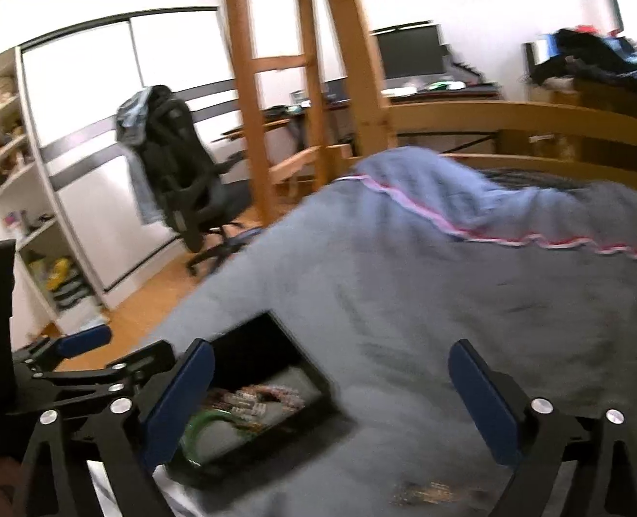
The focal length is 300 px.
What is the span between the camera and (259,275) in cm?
41.5

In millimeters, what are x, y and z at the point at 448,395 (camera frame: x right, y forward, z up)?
(127, 253, -134)

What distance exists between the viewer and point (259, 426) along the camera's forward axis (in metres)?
0.268

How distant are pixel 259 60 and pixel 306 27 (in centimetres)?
23.0

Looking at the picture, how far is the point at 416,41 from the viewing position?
4.431 ft

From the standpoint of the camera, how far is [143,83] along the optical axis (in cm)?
162.2

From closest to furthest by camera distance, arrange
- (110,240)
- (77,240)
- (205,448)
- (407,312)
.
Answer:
(205,448) → (407,312) → (77,240) → (110,240)

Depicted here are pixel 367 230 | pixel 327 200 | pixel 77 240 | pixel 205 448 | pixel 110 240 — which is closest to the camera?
pixel 205 448

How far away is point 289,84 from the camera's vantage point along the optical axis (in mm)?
2074

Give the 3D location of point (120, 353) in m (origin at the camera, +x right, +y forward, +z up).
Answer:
(-1.043, 1.263, -0.489)

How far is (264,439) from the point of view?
22.5cm

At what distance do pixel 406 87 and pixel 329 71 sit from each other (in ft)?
2.325

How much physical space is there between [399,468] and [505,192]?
1.690 feet

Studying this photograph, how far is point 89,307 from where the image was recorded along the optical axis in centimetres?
161.7

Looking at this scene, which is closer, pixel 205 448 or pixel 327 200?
pixel 205 448

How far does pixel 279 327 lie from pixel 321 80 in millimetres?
711

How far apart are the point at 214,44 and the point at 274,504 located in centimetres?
290.9

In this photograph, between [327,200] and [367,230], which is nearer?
[367,230]

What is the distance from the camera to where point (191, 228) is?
138.1 cm

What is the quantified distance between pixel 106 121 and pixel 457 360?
2227 millimetres

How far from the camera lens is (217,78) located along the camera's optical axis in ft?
7.045

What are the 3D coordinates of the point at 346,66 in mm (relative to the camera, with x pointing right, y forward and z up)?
(70, 685, 517)
